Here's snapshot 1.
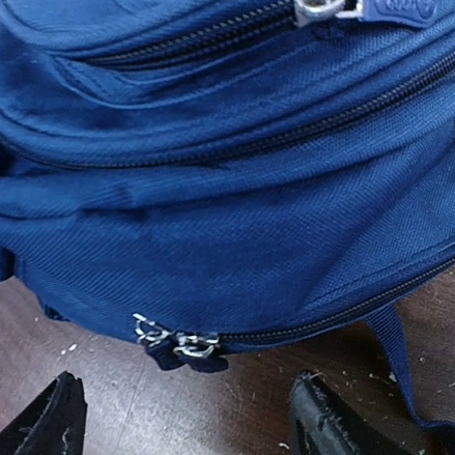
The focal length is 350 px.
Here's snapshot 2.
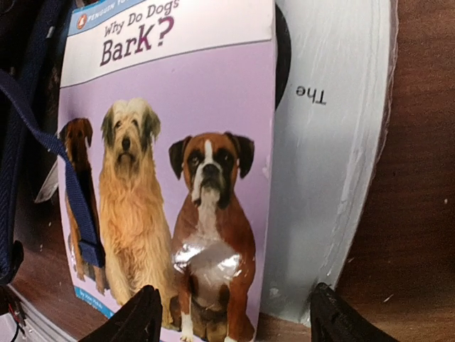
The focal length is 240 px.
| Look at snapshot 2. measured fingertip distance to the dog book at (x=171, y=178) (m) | 0.058 |
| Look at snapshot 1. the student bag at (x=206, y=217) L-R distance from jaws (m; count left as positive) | -0.004 |
